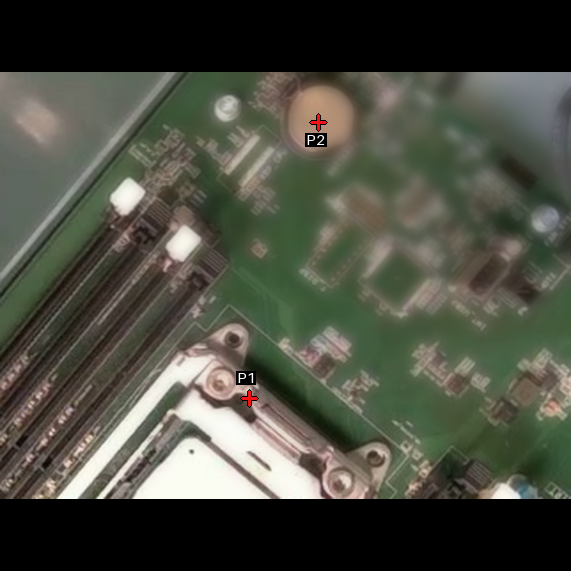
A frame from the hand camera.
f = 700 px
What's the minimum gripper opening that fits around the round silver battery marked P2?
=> 0.020 m.
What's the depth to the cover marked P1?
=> 0.208 m.
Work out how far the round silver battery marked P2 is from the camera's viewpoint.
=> 0.205 m.
